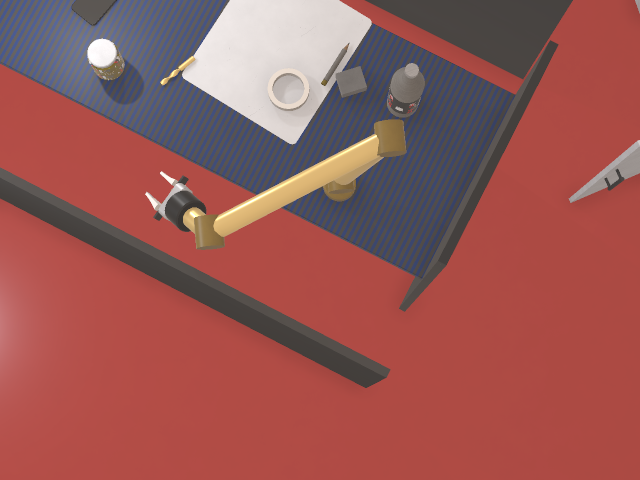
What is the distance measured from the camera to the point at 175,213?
2787 mm

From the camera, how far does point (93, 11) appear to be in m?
3.21

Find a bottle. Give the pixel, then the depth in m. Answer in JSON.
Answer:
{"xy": [405, 91], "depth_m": 2.982}

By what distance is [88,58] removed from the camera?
3.08 metres

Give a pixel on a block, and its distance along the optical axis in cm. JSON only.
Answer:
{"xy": [351, 81], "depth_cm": 316.6}

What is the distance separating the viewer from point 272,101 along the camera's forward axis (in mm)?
3168

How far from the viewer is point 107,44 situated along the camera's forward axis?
308.7 cm

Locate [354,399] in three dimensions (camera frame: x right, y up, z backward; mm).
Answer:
(101, -465, -3873)

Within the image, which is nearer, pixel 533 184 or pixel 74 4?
pixel 74 4

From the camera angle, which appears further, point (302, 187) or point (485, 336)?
point (485, 336)

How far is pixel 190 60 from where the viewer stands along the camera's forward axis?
10.472ft

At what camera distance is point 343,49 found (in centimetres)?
319.8

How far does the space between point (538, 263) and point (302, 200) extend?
104.3 centimetres

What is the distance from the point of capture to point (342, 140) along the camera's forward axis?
10.439 ft

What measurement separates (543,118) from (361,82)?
1.00 metres

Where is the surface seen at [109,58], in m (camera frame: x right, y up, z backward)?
(-0.488, 0.421, -3.083)

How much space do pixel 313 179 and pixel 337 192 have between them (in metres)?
0.39

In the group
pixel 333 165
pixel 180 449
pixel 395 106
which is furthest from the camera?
pixel 180 449

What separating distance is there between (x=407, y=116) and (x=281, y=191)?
59.8 centimetres
